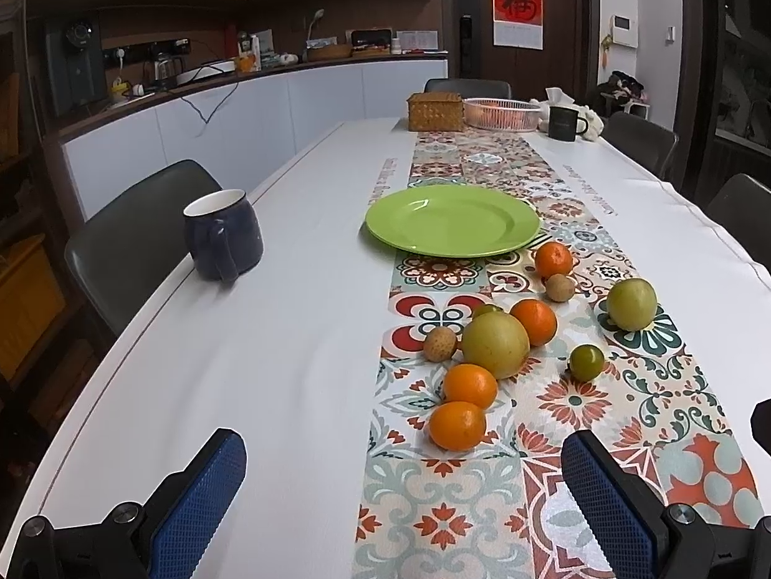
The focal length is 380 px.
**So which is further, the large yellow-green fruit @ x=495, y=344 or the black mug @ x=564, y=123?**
black mug

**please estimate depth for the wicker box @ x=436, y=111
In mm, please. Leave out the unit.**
959

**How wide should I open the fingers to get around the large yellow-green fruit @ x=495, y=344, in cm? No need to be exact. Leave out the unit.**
5

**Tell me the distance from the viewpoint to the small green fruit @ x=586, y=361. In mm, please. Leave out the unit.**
263

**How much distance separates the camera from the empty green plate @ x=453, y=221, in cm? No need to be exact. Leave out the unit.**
49

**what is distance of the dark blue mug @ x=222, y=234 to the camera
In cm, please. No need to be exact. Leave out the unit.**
36

